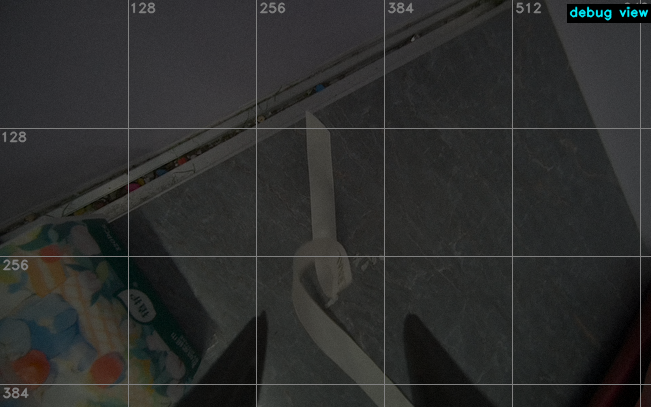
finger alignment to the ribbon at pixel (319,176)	0.008m left / 0.001m up
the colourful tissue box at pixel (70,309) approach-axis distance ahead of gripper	0.034m
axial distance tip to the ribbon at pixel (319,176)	0.163m
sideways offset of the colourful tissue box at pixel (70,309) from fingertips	0.152m left
